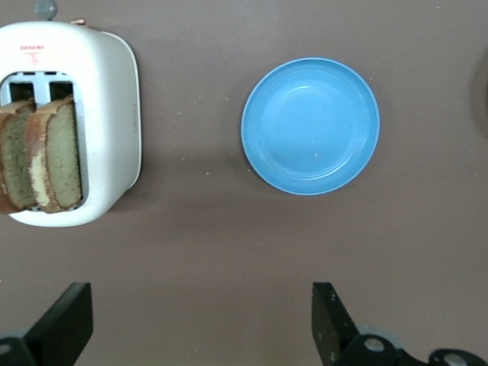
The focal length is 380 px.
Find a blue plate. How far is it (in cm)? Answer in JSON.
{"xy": [310, 126], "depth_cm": 55.0}
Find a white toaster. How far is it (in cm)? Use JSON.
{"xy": [103, 126], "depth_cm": 40.1}
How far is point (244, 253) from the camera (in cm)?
59.3
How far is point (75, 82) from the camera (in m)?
0.39
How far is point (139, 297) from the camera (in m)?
0.61
